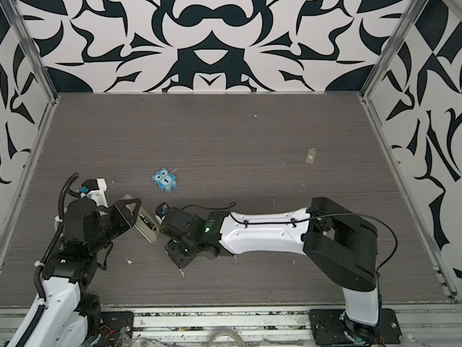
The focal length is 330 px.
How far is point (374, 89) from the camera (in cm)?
122.4
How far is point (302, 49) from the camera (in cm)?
114.3
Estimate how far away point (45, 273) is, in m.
0.587
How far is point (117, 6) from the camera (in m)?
1.004
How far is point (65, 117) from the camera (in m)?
1.212
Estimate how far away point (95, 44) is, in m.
1.108
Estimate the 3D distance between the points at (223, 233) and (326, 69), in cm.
82.6
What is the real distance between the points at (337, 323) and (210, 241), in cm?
39.9
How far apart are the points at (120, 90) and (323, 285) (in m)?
0.917
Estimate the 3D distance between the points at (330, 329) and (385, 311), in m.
0.143
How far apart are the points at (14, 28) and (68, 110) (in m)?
0.333
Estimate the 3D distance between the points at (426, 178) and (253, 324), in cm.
65.2
